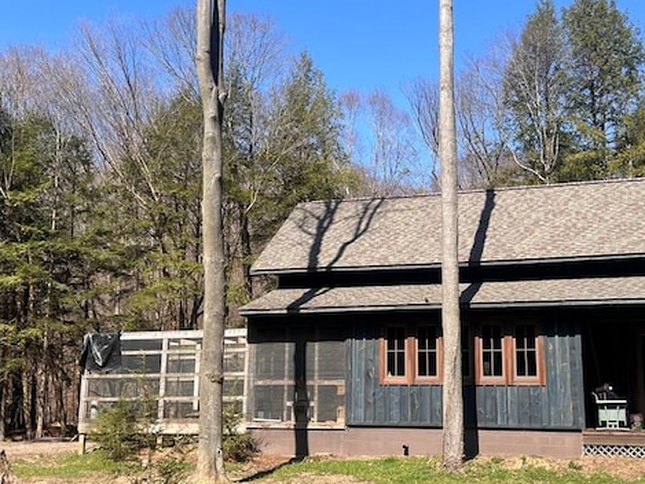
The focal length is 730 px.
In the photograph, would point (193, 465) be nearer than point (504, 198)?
Yes

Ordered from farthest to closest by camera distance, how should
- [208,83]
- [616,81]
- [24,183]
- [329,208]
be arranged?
[616,81] > [24,183] > [329,208] > [208,83]

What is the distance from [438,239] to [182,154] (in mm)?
11902

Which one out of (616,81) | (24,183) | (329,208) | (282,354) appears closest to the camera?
(282,354)

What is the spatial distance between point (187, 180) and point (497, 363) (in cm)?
1492

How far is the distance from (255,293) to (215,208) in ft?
59.3

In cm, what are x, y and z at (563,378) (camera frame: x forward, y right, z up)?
(1377, 458, -260)

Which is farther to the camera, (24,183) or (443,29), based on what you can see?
(24,183)

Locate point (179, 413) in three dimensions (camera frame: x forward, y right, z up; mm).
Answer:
(16100, -3144, -3768)

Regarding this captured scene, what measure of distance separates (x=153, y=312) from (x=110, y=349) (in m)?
9.47

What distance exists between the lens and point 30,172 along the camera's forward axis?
23.4m

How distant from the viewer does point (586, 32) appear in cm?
3091

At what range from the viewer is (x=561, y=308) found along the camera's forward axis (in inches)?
547

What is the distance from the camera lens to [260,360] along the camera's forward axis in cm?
1581

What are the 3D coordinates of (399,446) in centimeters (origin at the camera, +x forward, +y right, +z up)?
(1451, 154, -408)

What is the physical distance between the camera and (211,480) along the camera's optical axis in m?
11.7

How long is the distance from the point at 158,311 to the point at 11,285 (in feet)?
17.3

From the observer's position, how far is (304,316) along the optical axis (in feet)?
51.6

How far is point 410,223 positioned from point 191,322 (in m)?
10.4

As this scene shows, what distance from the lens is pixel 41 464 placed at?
48.7 ft

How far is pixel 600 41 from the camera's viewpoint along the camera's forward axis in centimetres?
3069

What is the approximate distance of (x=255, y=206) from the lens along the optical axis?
83.9 ft
